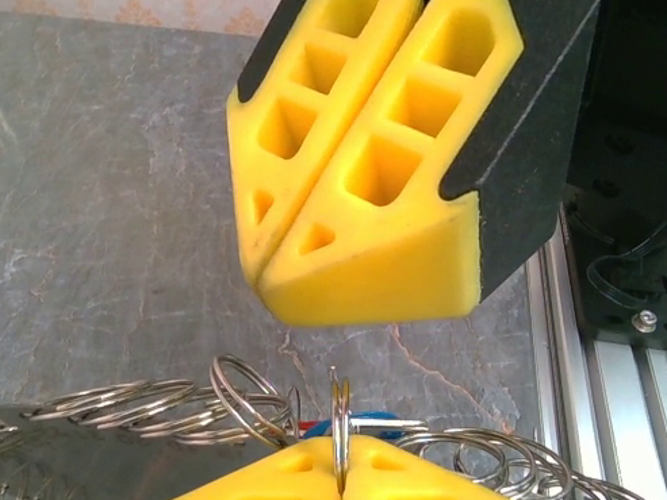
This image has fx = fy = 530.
the spot at pixel (x=501, y=368) camera depth (m): 0.300
the spot at pixel (x=8, y=122) camera range (m): 0.460
true distance the spot at pixel (x=440, y=312) to the spot at pixel (x=505, y=60) (m): 0.044
the spot at pixel (x=271, y=327) camera range (m): 0.317
camera-to-spot at pixel (x=505, y=60) distance (m): 0.080
direct distance the spot at pixel (x=501, y=368)–the spot at pixel (x=593, y=288) (m): 0.085
